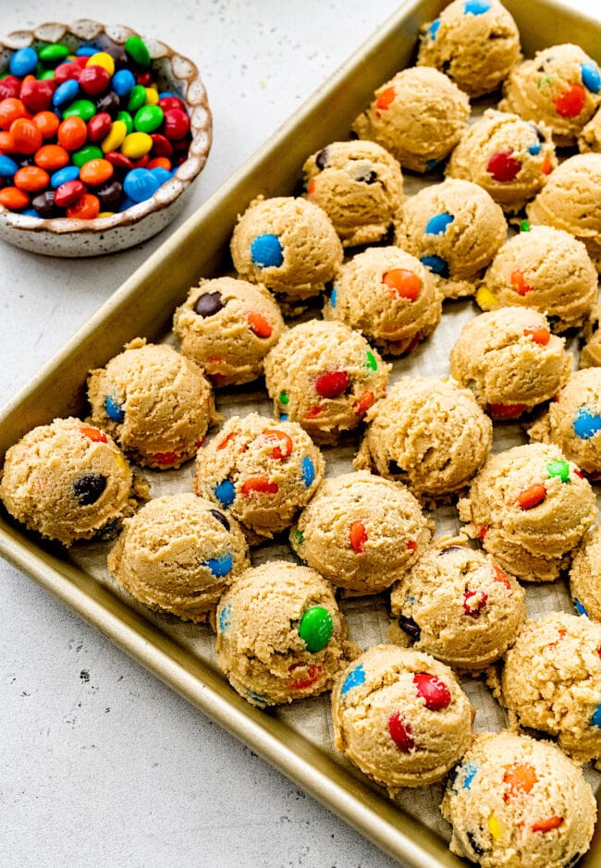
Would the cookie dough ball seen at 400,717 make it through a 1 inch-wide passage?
nope

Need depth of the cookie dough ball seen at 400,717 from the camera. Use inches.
Maybe 17 inches.

